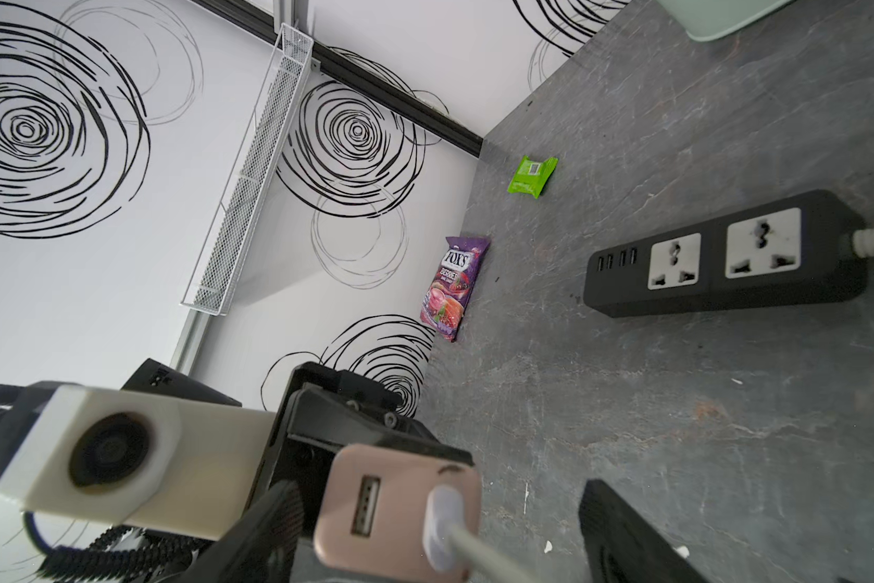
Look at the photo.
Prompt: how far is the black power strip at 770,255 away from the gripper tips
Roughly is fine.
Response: Approx. 22cm.

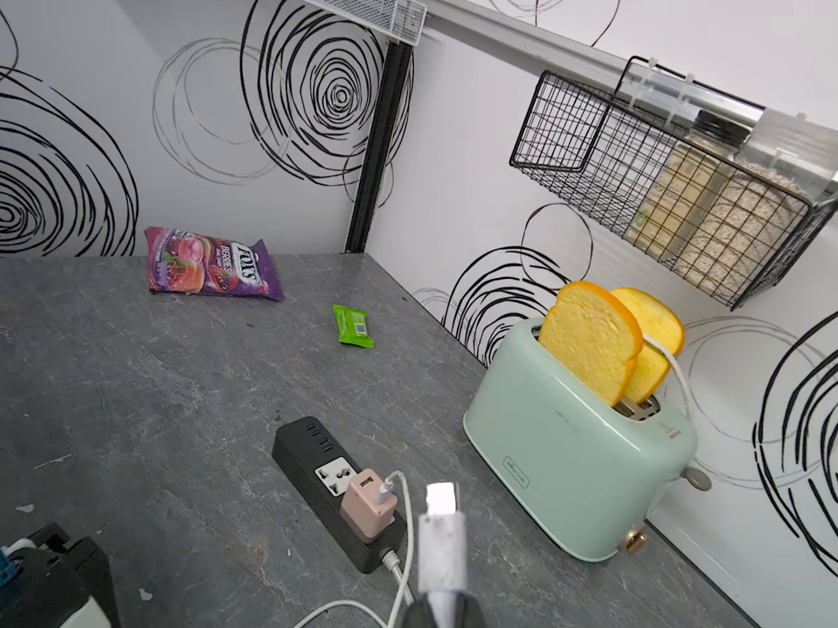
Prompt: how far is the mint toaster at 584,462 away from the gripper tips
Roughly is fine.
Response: Approx. 37cm.

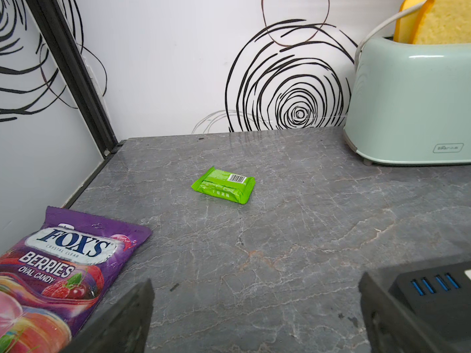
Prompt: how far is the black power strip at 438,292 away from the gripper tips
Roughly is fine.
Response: Approx. 17cm.

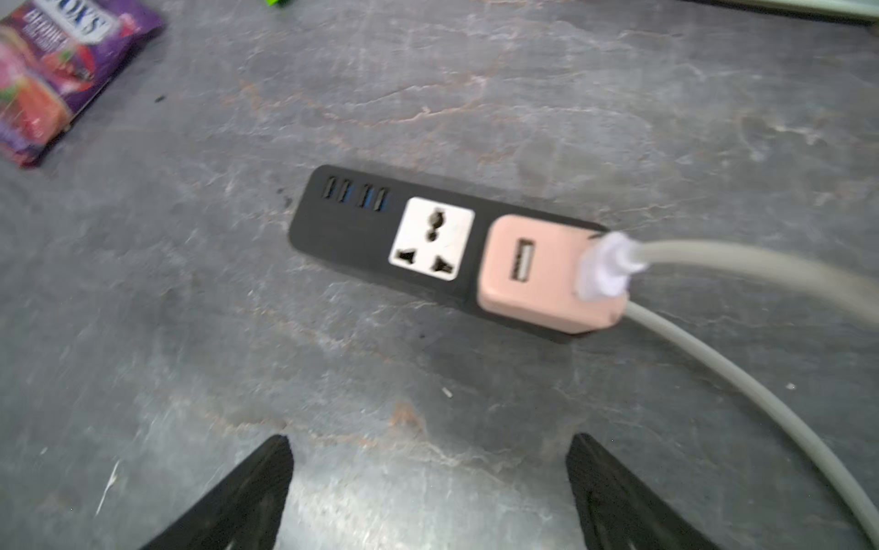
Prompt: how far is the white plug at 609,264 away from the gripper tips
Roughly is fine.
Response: Approx. 7cm.

